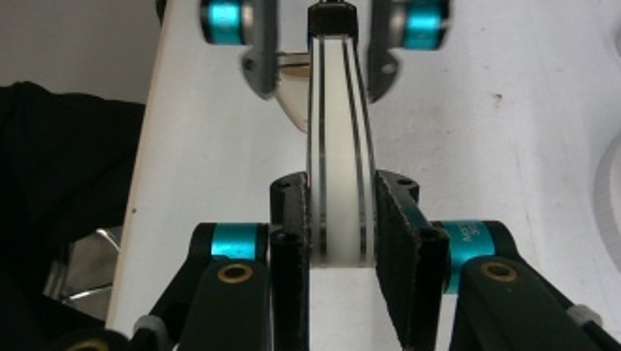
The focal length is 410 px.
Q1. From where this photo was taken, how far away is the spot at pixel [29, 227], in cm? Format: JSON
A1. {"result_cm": 41}

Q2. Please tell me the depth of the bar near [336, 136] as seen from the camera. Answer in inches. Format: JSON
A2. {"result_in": 4}

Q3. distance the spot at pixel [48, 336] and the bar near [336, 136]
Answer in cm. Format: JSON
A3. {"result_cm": 38}

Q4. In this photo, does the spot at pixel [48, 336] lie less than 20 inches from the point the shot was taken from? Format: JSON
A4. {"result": true}

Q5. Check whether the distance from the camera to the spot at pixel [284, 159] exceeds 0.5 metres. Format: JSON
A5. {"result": false}

